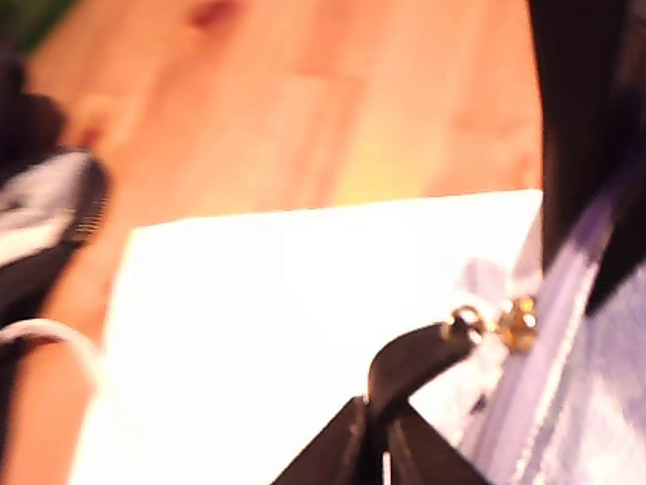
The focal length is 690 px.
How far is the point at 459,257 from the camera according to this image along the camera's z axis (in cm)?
29.9

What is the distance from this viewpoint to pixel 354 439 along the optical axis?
109mm

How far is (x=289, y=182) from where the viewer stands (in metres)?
0.35

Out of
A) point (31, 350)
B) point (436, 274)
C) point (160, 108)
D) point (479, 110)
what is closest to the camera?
point (436, 274)

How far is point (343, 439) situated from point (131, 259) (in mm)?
281

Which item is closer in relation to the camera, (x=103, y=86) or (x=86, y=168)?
(x=86, y=168)

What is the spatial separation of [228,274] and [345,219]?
2.52 inches

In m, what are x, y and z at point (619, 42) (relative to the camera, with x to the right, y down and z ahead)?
(0.049, -0.033, 0.115)

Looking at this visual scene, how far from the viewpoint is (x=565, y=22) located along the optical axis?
0.12m

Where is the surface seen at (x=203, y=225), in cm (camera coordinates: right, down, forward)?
(-6.1, -0.9, 36.1)

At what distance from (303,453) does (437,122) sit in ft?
0.82

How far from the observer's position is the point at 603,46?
0.12m

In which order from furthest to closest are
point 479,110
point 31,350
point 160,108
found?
point 160,108
point 31,350
point 479,110

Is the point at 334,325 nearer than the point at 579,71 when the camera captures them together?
No

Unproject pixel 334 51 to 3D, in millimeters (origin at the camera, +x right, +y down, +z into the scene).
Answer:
(6, -102, 377)

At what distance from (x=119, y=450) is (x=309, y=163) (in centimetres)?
16.3

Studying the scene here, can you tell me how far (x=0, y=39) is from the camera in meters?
0.39

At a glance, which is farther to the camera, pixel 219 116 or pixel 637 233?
pixel 219 116

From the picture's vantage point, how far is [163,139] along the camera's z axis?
1.305 ft

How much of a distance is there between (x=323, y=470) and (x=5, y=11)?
17.28 inches

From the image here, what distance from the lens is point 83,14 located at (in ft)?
1.55

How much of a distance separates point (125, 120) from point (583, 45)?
0.34 m

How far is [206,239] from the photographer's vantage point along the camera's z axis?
356 mm
